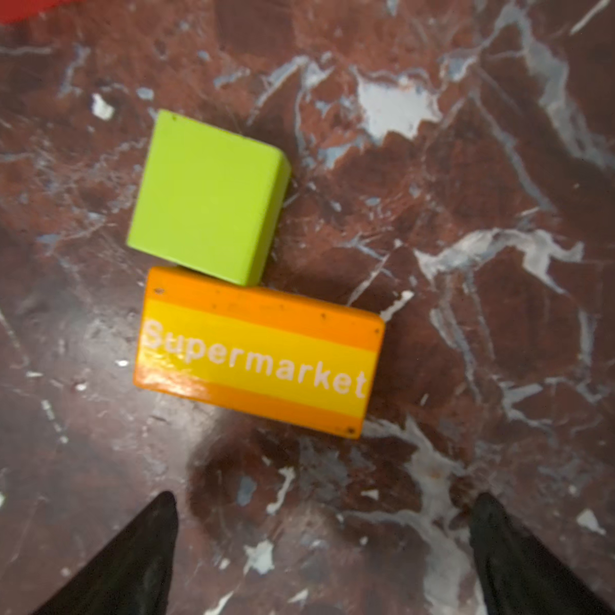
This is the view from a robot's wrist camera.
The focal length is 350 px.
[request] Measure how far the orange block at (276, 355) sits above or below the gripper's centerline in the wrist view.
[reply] 0.040 m up
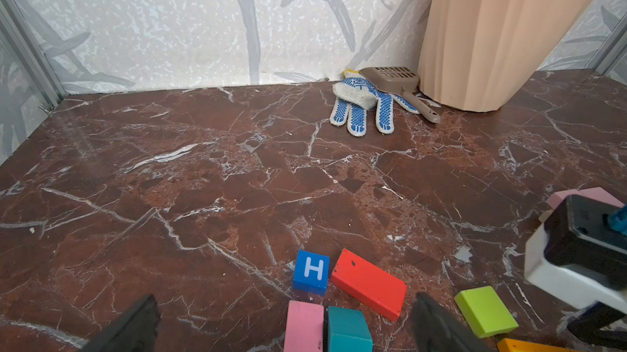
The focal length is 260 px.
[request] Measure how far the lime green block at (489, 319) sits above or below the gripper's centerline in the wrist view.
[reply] 0.110 m down
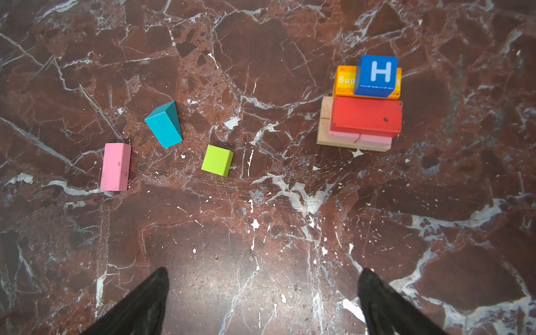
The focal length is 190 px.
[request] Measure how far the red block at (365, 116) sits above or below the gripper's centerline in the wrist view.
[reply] 0.049 m up
